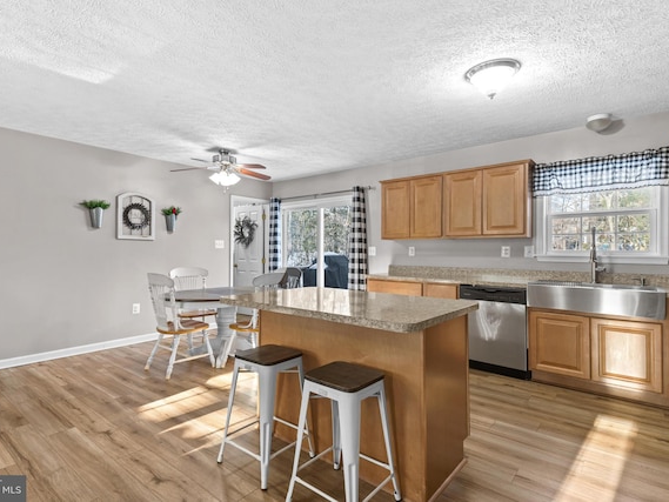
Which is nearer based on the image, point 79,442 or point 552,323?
point 79,442

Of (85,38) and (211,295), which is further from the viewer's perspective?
(211,295)

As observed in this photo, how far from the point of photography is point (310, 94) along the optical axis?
116 inches

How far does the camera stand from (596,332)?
319cm

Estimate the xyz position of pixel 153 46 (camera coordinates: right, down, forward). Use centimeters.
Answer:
(-106, -120, 222)

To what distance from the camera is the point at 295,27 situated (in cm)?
208

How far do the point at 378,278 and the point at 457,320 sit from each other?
8.24 feet

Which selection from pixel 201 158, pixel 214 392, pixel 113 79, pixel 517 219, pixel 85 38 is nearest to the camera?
pixel 85 38

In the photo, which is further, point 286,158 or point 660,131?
point 286,158

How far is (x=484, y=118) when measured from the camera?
3.49 metres

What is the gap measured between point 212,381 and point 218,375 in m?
0.15

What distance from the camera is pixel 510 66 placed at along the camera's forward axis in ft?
8.08

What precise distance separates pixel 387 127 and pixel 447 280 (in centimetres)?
169

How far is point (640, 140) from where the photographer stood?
137 inches

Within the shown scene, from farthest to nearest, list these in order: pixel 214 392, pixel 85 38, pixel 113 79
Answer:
pixel 214 392 → pixel 113 79 → pixel 85 38

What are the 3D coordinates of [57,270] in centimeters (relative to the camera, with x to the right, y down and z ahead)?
(-297, 21, 402)

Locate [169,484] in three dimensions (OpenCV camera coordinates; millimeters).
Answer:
(-826, 1171, 1902)

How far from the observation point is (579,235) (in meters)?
3.85

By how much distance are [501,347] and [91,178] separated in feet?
15.4

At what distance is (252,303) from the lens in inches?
80.5

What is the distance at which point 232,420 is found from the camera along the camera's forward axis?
2.63 metres

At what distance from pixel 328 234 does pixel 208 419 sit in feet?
11.9

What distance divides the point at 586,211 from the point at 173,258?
4.75 meters
